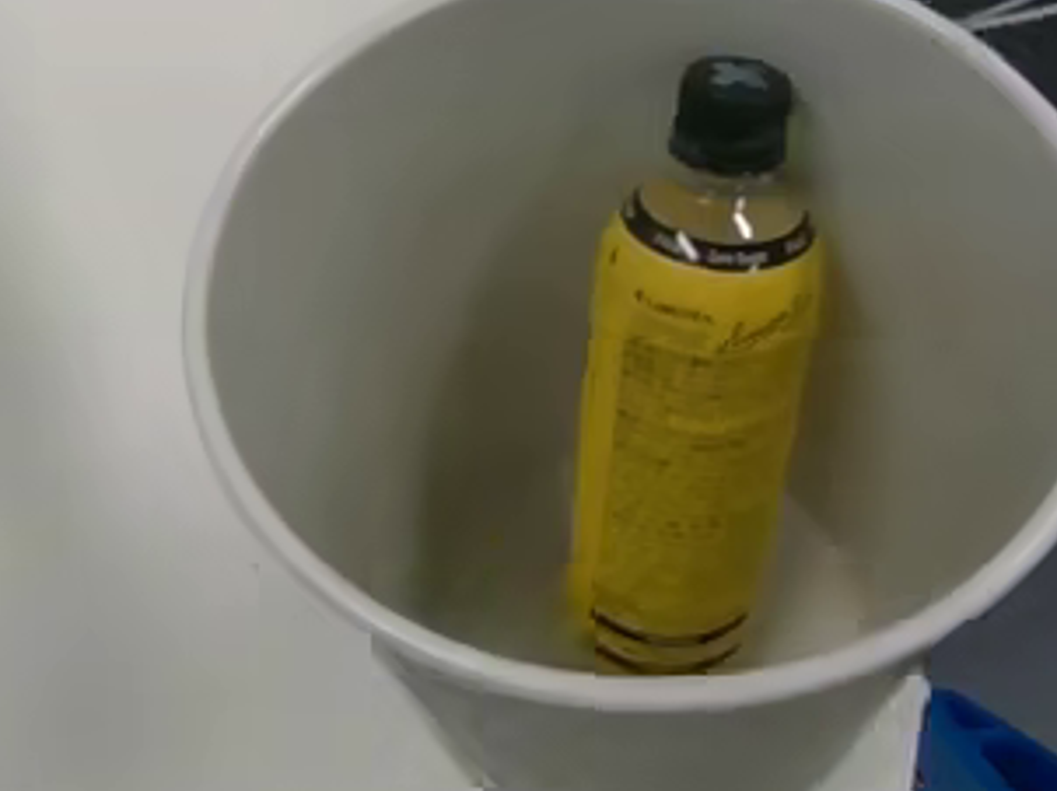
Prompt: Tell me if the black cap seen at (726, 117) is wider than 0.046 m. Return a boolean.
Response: False

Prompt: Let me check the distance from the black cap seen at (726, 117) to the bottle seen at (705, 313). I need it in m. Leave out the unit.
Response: 0.053

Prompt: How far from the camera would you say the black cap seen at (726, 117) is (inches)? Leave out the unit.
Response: 14.1

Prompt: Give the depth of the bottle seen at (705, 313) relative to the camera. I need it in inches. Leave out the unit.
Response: 14.6

